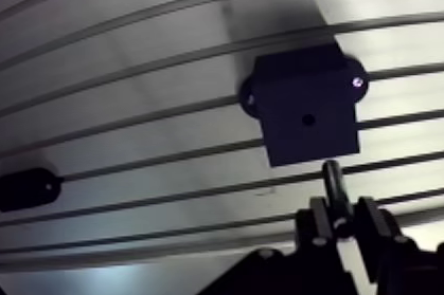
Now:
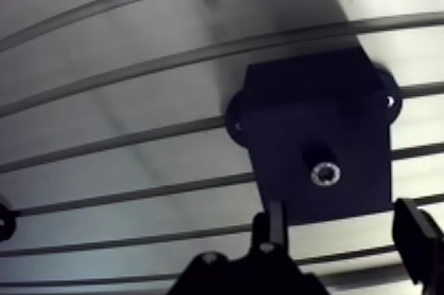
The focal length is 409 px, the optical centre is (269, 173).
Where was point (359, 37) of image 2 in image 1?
[336, 36]
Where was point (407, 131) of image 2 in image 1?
[372, 106]
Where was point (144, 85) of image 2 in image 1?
[176, 72]
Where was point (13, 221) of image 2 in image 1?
[58, 186]
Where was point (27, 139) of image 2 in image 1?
[76, 115]
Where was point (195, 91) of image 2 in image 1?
[215, 77]
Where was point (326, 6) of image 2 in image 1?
[312, 15]
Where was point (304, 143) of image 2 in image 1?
[295, 110]
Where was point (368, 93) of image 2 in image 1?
[338, 75]
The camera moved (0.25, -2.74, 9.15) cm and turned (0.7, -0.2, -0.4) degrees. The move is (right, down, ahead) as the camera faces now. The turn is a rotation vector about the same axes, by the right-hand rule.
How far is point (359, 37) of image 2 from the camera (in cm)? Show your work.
Match in image 1: (336, 36)
Lens distortion: too large to triangulate
Depth by eye ≈ 24.1 cm
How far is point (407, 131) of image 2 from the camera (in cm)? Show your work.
Match in image 1: (372, 106)
Lens distortion: too large to triangulate
Depth by eye ≈ 28.0 cm
